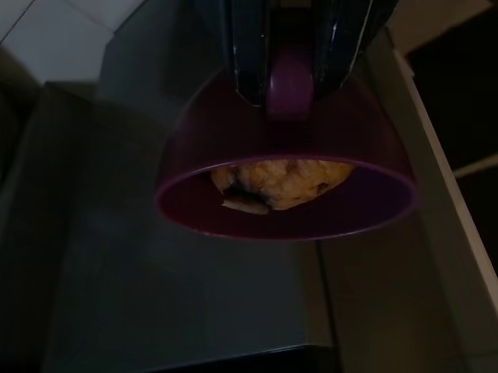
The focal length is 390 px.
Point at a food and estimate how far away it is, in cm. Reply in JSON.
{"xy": [259, 187], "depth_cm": 16.4}
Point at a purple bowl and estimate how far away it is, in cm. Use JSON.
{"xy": [361, 130], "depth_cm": 11.0}
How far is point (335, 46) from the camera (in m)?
0.08
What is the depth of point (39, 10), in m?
1.02
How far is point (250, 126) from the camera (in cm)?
10.6
